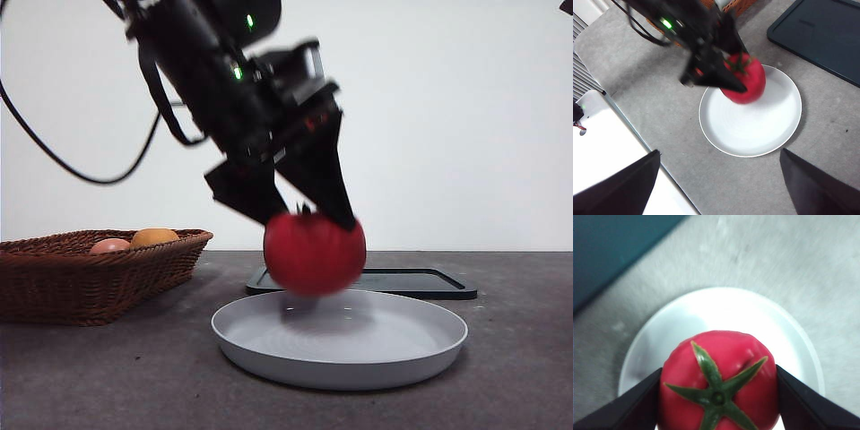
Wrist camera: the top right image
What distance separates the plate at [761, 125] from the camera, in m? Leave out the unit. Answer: 0.359
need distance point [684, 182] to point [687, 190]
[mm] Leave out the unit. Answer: 15
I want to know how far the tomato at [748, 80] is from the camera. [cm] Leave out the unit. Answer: 30.2
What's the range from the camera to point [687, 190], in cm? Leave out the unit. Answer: 35.2
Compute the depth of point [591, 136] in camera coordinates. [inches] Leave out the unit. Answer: 18.6
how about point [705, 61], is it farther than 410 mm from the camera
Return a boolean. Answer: false
